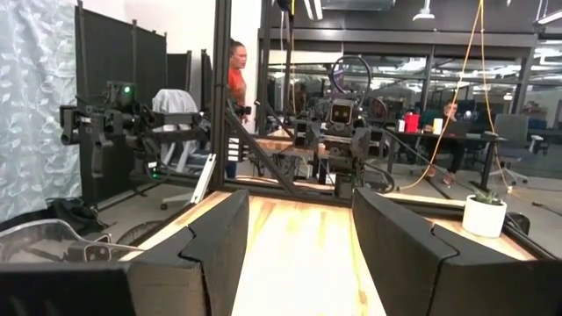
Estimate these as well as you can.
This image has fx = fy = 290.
### What's the depth to the point at (545, 160) in m?
~4.2 m

